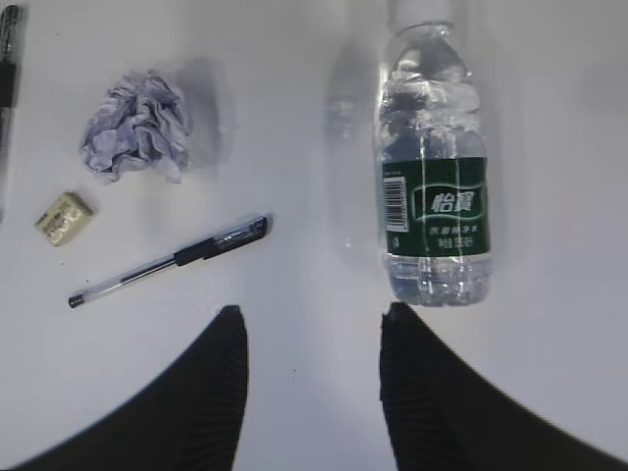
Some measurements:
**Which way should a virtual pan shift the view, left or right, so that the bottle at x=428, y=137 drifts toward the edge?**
left

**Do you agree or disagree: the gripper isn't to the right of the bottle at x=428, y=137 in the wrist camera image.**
agree

